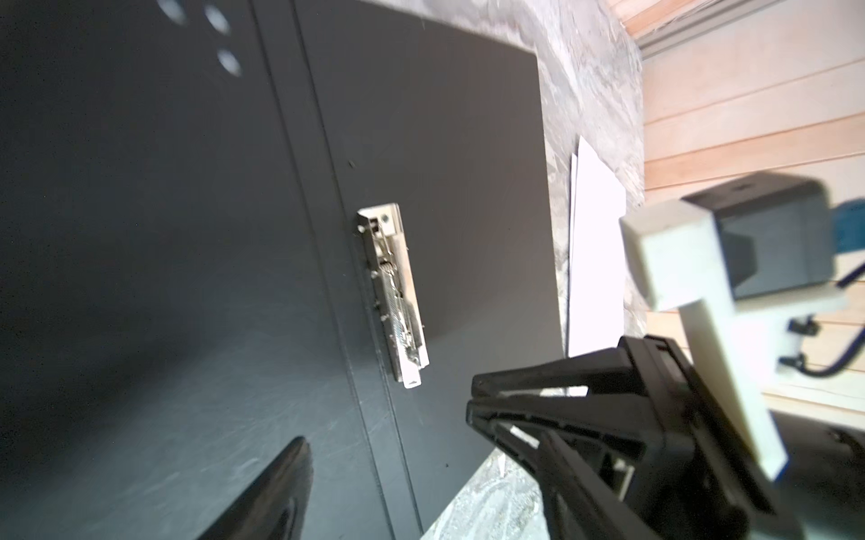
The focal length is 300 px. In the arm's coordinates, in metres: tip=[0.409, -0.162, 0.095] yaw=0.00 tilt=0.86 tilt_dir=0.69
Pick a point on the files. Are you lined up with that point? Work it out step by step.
Files: pixel (595, 261)
Where the gripper would land if lowered vertically: (316, 393)
Gap right in the picture: about 0.395 m
Gap up in the picture: about 0.084 m
Picture right, in the arm's axes = (cos(yaw), sin(yaw)) = (cos(0.00), sin(0.00)) = (1.000, 0.000)
Picture up, in the arm's axes = (-sin(yaw), cos(yaw)) = (0.000, 1.000)
Move = gap right * picture right + gap up * picture up = 0.395 * (1.000, 0.000) + 0.084 * (0.000, 1.000) = (0.395, 0.084) m
Target = tip + move = (0.409, -0.162) + (0.395, 0.084) = (0.804, -0.078) m
Distance to move = sqrt(0.395^2 + 0.084^2) = 0.404 m
Lined up (within 0.02 m)? 0.404 >= 0.02, so no
